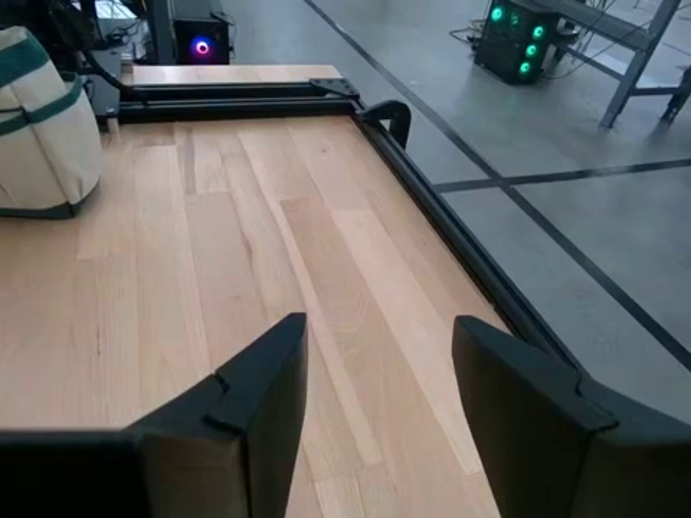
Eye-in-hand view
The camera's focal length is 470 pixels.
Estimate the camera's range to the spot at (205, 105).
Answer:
23.6 in
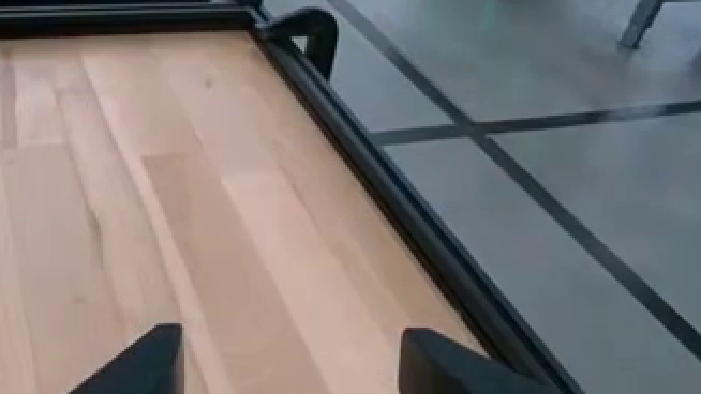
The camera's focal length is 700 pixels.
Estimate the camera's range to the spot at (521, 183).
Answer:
86.6 in
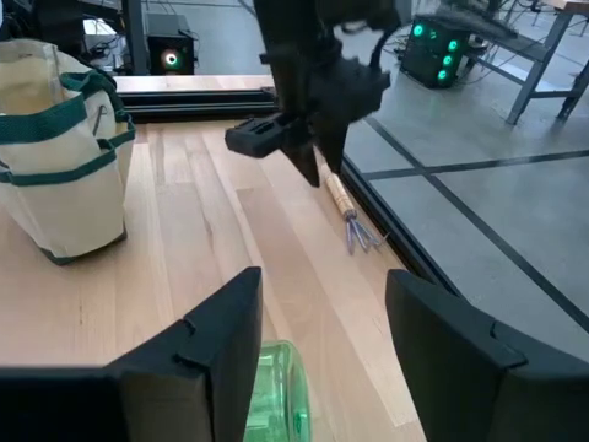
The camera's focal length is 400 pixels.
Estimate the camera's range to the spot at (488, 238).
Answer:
74.3 in
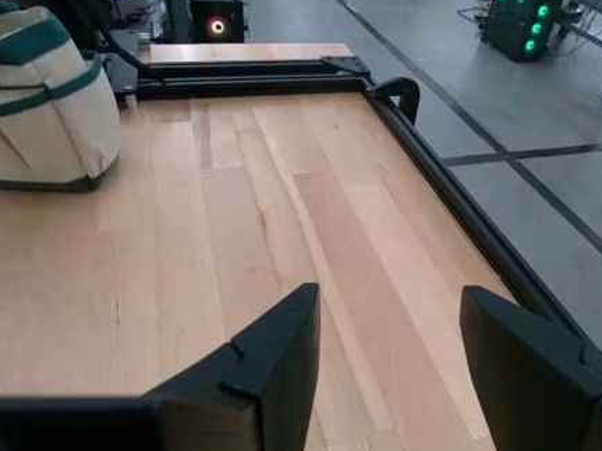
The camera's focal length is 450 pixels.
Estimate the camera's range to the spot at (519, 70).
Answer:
121.1 in
